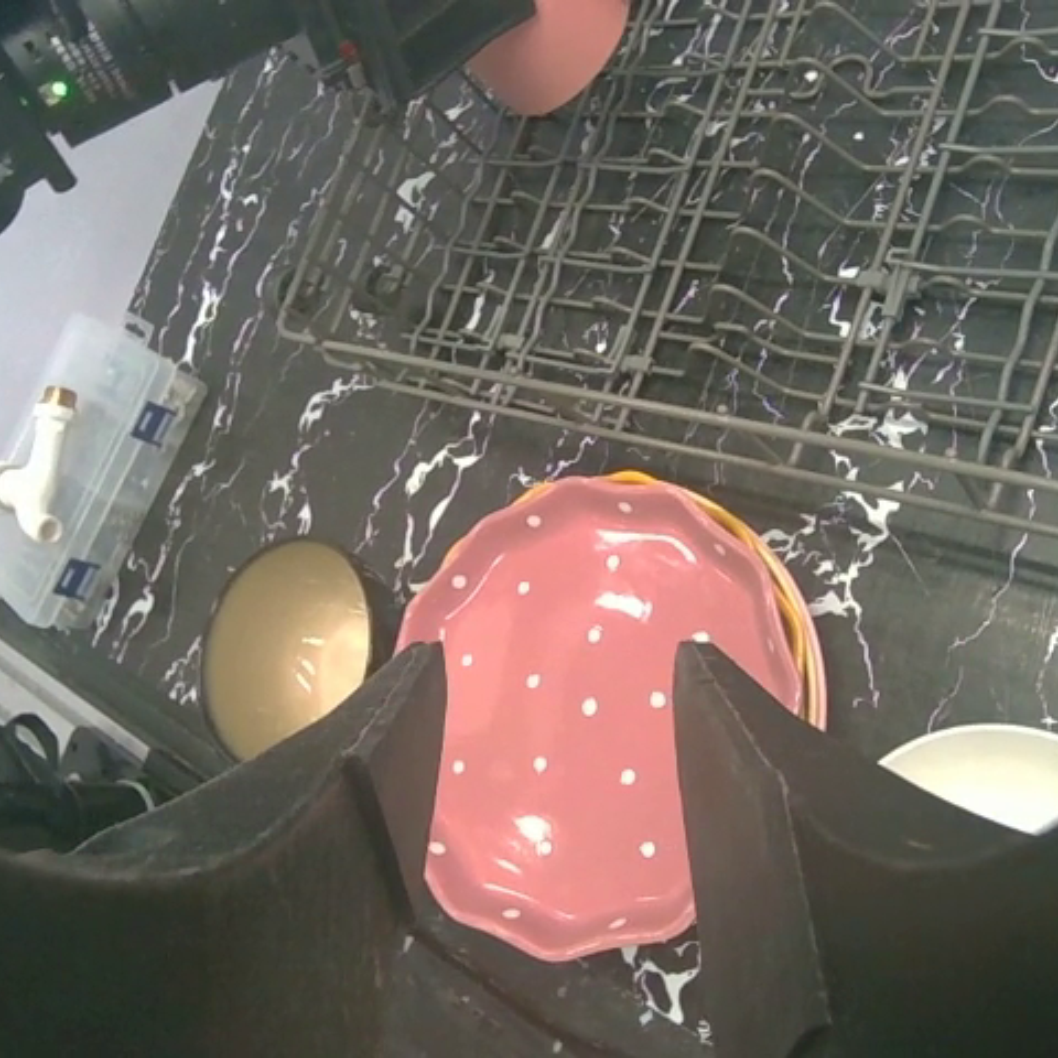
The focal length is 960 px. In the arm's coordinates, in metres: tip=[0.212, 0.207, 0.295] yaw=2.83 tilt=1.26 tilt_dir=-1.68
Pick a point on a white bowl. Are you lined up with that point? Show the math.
White bowl: at (1012, 772)
Where the gripper would land if it went straight down: (921, 780)
Offset right in the picture: about 0.040 m
Offset up in the picture: about -0.004 m
Picture right, in the arm's axes = (cos(yaw), sin(yaw)) = (cos(2.83), sin(2.83)) = (-0.952, 0.307)
Picture up, in the arm's axes = (-sin(yaw), cos(yaw)) = (-0.307, -0.952)
Move = offset right * picture right + offset up * picture up = 0.040 * (-0.952, 0.307) + (-0.004) * (-0.307, -0.952) = (-0.037, 0.016) m
Goal = tip + move = (0.212, 0.207) + (-0.037, 0.016) = (0.175, 0.223) m
Length of the move = sqrt((-0.037)^2 + 0.016^2) = 0.040 m
Lined up (within 0.02 m)? 0.040 >= 0.02, so no
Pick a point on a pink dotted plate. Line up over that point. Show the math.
Pink dotted plate: at (598, 574)
Where the gripper would land if it went straight down: (921, 780)
Offset right in the picture: about -0.116 m
Offset up in the picture: about 0.091 m
Picture right, in the arm's axes = (cos(yaw), sin(yaw)) = (cos(2.83), sin(2.83)) = (-0.952, 0.307)
Picture up, in the arm's axes = (-sin(yaw), cos(yaw)) = (-0.307, -0.952)
Move = offset right * picture right + offset up * picture up = -0.116 * (-0.952, 0.307) + 0.091 * (-0.307, -0.952) = (0.082, -0.122) m
Goal = tip + move = (0.212, 0.207) + (0.082, -0.122) = (0.294, 0.085) m
Length of the move = sqrt(0.082^2 + (-0.122)^2) = 0.147 m
Already lined up (within 0.02 m)? 0.147 >= 0.02, so no
